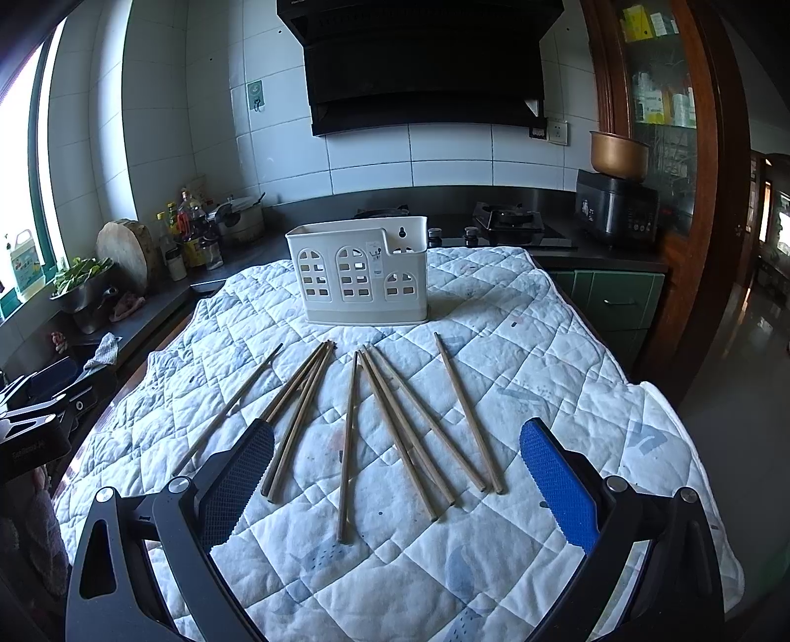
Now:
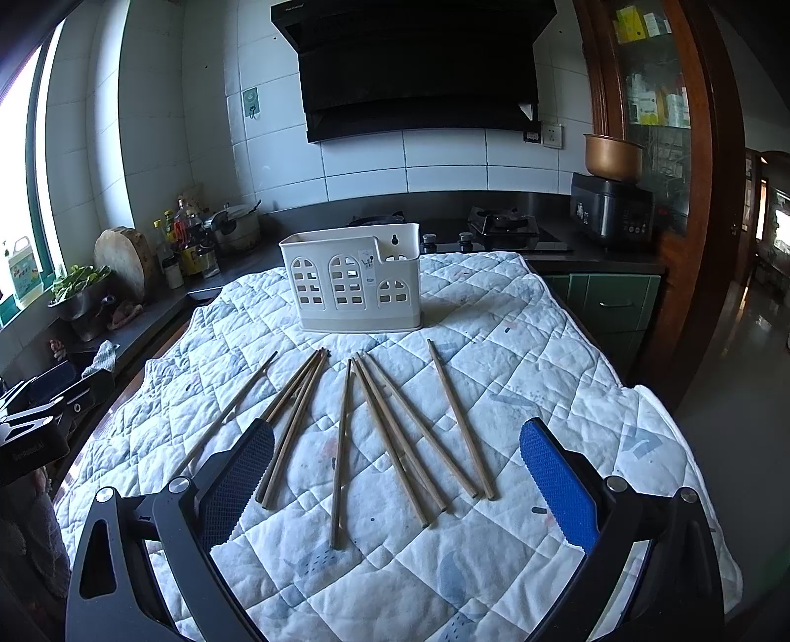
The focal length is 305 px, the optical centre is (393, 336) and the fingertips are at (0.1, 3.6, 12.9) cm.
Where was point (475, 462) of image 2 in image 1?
[484, 456]
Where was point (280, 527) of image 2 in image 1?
[286, 521]
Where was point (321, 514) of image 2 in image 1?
[328, 508]
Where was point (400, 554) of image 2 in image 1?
[408, 548]
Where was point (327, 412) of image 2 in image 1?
[333, 404]
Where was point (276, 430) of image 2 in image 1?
[281, 424]
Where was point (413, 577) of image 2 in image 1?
[421, 572]
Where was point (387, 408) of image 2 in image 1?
[395, 401]
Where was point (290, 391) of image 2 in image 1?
[295, 384]
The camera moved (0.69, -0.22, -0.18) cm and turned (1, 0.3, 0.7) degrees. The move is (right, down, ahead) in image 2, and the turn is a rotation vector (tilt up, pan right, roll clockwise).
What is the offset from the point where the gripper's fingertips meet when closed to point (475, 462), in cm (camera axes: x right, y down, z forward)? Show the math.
In image 1: (484, 456)
Lens distortion: small
Corrected for the turn = (484, 456) rotated by (-1, -0.3, -0.7) degrees = (484, 461)
Parallax in x = 484 - 475 = 9 px, too small to triangulate
Estimated depth ≈ 24.2 cm
Right of the camera ≈ 7.1 cm
Down from the camera ≈ 11.0 cm
Offset = (right, down, depth) - fingertips = (7.1, 11.0, 24.2) - (0.1, 3.6, 12.9) = (7.0, 7.4, 11.3) cm
Would closing now pinch that exact spot? no
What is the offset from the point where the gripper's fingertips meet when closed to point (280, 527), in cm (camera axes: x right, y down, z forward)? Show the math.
In image 1: (286, 521)
Lens distortion: too large to triangulate
Estimated depth ≈ 20.2 cm
Right of the camera ≈ -9.4 cm
Down from the camera ≈ 15.7 cm
Offset = (right, down, depth) - fingertips = (-9.4, 15.7, 20.2) - (0.1, 3.6, 12.9) = (-9.5, 12.1, 7.3) cm
Would closing now pinch that exact spot? no
